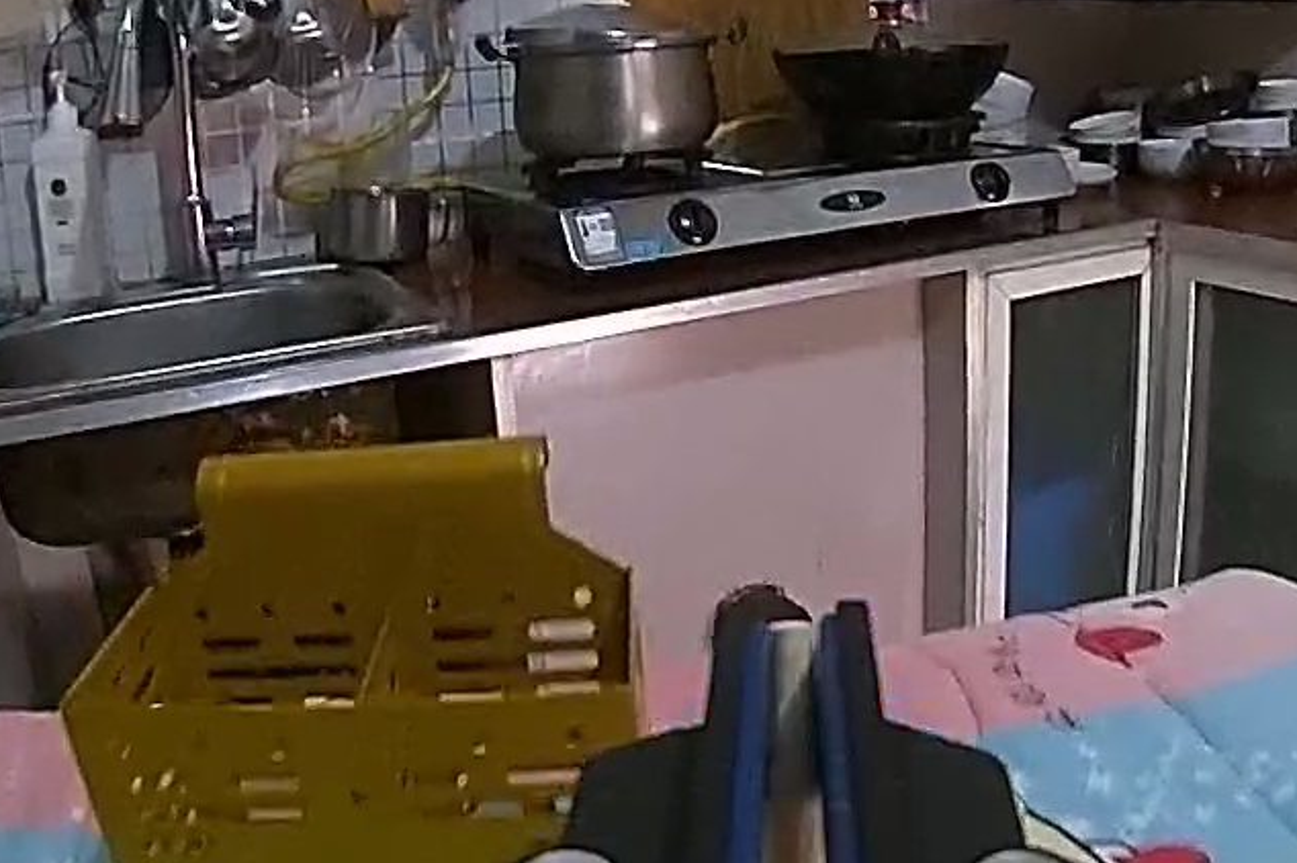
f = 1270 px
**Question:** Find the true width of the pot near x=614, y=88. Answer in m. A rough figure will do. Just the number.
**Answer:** 0.2

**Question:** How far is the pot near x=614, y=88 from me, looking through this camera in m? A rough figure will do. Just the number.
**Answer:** 1.4

